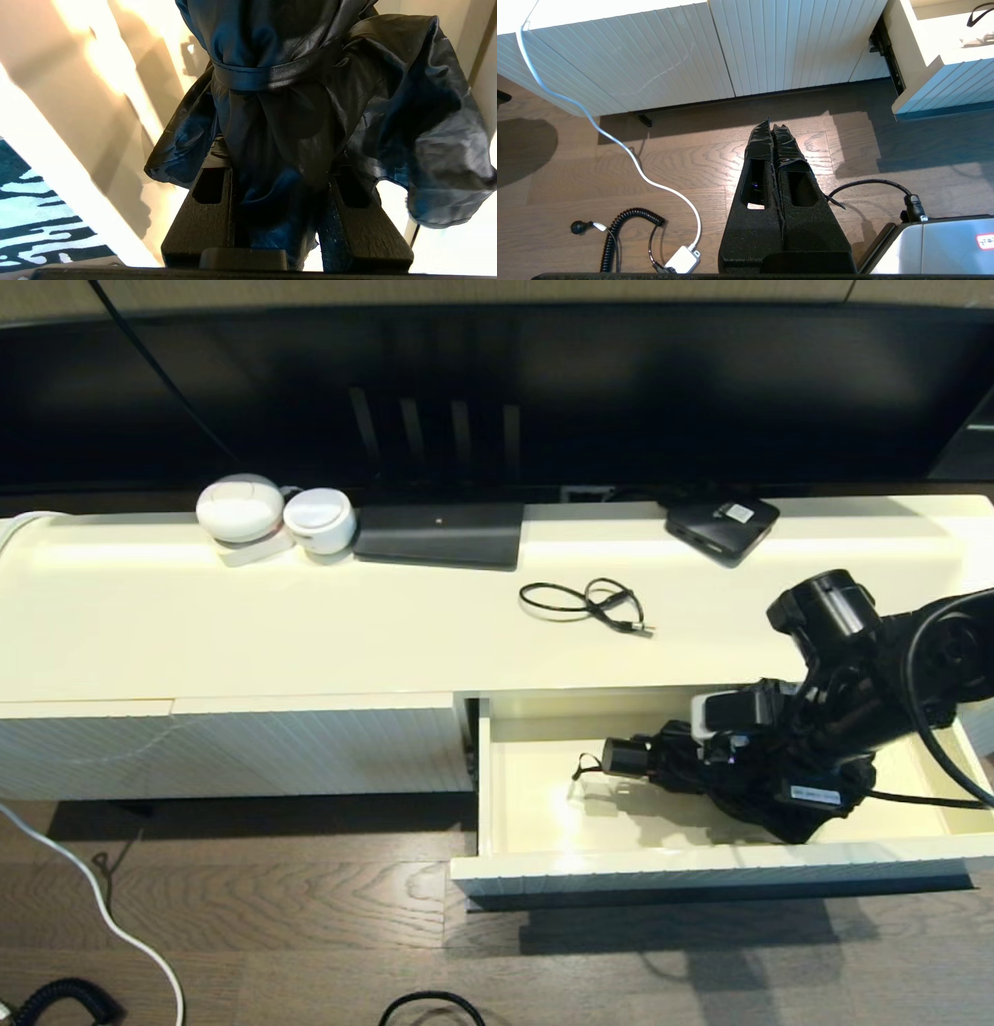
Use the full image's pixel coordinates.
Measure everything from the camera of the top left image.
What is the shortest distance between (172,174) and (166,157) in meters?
0.01

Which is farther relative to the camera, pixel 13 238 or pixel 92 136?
pixel 13 238

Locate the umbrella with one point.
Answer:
[279,128]

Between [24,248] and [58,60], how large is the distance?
1027mm

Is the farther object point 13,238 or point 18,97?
point 13,238

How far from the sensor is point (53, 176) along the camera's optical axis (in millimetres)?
112

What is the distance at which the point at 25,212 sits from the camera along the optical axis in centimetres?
70.9

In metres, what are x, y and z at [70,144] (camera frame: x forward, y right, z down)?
(0.109, -0.079, 0.002)

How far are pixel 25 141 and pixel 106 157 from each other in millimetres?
35

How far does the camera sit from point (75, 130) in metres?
0.11

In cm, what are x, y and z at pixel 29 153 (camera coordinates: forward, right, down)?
(10.3, -9.2, 0.5)

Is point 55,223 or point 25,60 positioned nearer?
point 25,60

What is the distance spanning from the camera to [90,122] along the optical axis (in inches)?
4.82

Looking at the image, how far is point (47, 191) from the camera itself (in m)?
0.68

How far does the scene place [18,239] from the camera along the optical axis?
779mm

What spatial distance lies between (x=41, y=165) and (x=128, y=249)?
0.236 ft

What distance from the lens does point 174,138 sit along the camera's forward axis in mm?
134

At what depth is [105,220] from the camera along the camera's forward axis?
0.438 ft
